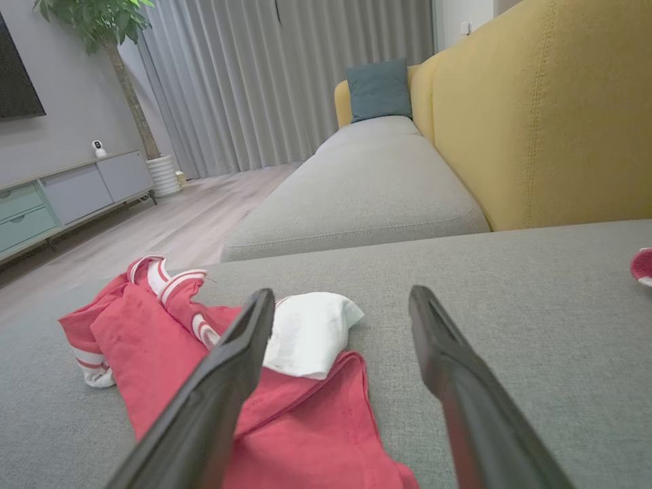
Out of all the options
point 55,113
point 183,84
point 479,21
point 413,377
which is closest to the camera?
point 413,377

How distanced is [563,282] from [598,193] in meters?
0.299

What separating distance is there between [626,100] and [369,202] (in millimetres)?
420

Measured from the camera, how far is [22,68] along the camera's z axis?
2.368m

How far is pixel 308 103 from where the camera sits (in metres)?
3.643

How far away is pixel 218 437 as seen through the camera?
0.065m

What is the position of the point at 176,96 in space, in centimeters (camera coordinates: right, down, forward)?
(-164.6, -162.9, 384.2)

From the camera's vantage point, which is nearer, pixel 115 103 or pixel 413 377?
pixel 413 377

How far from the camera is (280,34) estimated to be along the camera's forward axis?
3.446m

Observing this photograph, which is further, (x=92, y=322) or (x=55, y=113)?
(x=55, y=113)

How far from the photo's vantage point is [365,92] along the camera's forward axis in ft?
8.566

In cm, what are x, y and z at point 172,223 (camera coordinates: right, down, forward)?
(-106.6, -14.1, 237.0)

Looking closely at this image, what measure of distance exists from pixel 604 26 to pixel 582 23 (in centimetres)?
2.7

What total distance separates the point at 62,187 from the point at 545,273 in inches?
110.84

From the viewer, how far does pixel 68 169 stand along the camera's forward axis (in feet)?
7.603

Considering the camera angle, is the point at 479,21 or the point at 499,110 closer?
the point at 499,110

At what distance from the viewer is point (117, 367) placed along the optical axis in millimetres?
265

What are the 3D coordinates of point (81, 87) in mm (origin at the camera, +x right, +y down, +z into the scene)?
(-2053, -1313, 2908)

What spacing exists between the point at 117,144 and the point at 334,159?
288.4cm

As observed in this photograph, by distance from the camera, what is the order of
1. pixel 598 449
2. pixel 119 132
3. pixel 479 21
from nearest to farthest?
1. pixel 598 449
2. pixel 479 21
3. pixel 119 132

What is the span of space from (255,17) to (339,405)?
13.191ft

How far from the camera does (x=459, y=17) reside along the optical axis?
85.66 inches

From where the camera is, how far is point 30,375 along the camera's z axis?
0.330 meters
